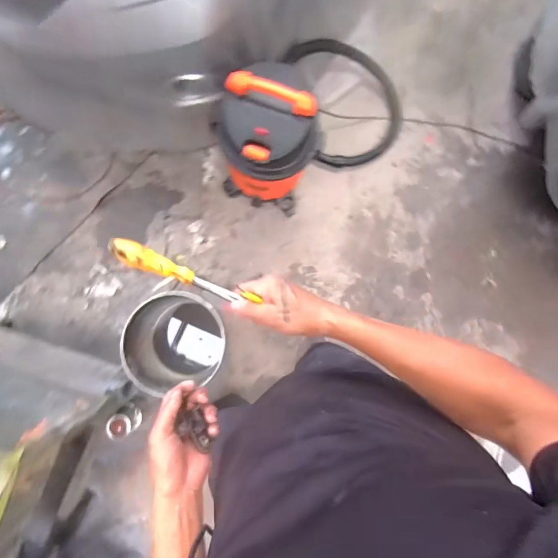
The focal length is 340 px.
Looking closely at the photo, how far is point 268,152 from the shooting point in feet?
3.139

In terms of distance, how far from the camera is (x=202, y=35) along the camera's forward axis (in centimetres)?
86.9

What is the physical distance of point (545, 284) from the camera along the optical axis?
144.2 cm

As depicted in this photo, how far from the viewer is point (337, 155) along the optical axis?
1.384m

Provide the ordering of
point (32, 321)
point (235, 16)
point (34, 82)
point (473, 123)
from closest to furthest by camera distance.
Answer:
1. point (235, 16)
2. point (34, 82)
3. point (32, 321)
4. point (473, 123)

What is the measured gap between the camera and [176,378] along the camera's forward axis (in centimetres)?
118.4

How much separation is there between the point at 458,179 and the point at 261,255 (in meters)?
0.867

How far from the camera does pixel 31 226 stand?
4.285ft

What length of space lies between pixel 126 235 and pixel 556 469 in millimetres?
1344

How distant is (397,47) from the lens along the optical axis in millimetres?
1489

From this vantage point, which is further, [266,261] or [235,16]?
[266,261]

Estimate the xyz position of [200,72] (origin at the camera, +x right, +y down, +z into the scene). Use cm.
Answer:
(-22.0, -58.0, 95.7)

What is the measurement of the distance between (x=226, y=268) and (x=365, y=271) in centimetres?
56.6

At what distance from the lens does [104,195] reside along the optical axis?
130.4cm

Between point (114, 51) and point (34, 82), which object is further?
point (34, 82)

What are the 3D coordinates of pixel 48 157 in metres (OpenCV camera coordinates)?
(-0.879, -0.465, 1.299)

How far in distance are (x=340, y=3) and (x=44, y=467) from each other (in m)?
1.772

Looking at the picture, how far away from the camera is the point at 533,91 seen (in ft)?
3.722

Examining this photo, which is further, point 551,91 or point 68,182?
point 68,182

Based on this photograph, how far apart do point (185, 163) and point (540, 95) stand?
126.4 cm

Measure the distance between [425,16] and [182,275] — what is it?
65.58 inches

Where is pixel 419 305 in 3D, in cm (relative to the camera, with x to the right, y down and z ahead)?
(56.4, 10.8, 137.1)

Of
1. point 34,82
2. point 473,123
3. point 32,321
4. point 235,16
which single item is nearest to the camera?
point 235,16
